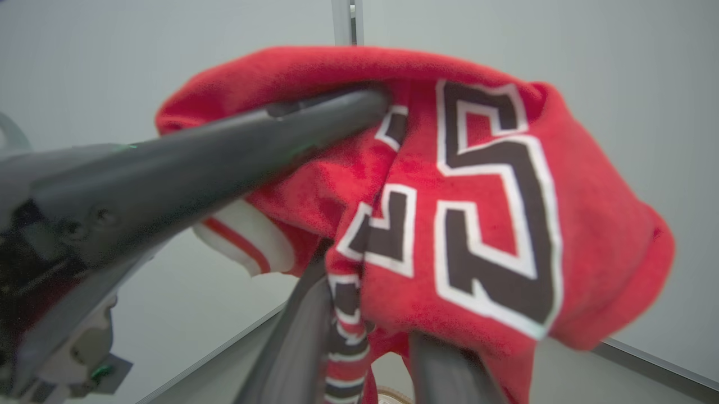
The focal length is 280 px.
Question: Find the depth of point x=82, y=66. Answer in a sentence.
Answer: The distance between the lens and point x=82, y=66 is 35 centimetres.

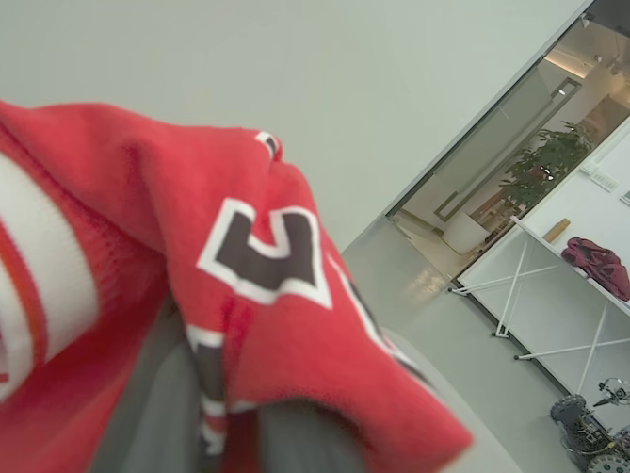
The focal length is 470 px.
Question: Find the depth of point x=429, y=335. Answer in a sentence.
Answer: The distance between the lens and point x=429, y=335 is 295 centimetres.

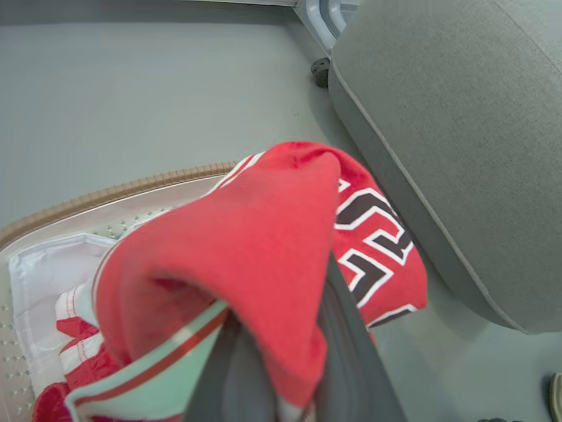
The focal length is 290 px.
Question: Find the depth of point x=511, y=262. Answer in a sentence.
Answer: The distance between the lens and point x=511, y=262 is 35 centimetres.

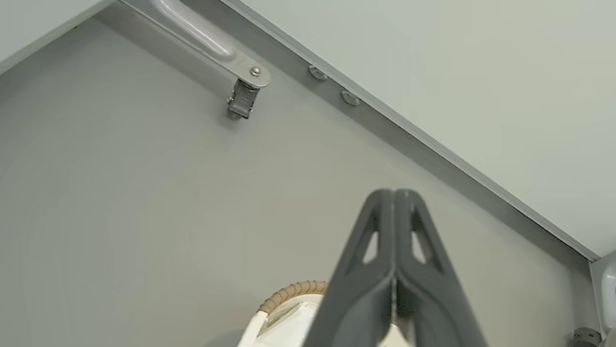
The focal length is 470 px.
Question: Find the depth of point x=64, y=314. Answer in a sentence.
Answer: The distance between the lens and point x=64, y=314 is 46 centimetres.

